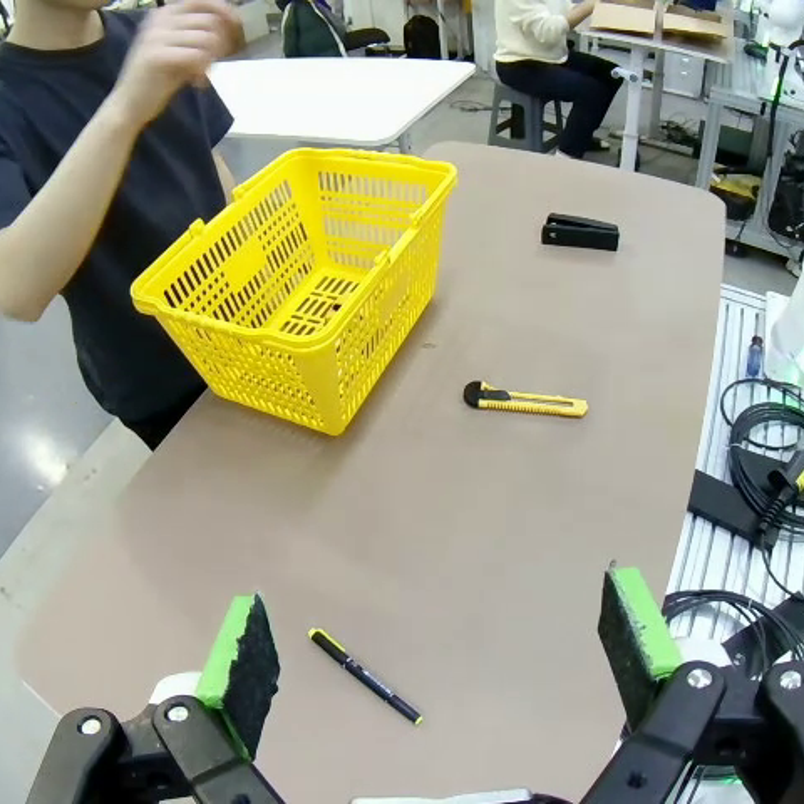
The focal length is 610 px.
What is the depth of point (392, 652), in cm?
52.6
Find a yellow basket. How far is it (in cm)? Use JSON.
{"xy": [288, 297], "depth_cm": 84.4}
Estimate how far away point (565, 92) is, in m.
2.438
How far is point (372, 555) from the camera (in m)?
0.594
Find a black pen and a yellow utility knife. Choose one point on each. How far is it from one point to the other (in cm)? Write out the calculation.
Black pen: pixel (325, 644), depth ≈ 52.9 cm
Yellow utility knife: pixel (478, 394), depth ≈ 70.3 cm
Difference across the image ≈ 28.3 cm
Depth difference = 70.3 - 52.9 = 17.4 cm
Total distance = √(difference across the image² + depth difference²) = √(28.3² + 17.4²) = 33.2 cm
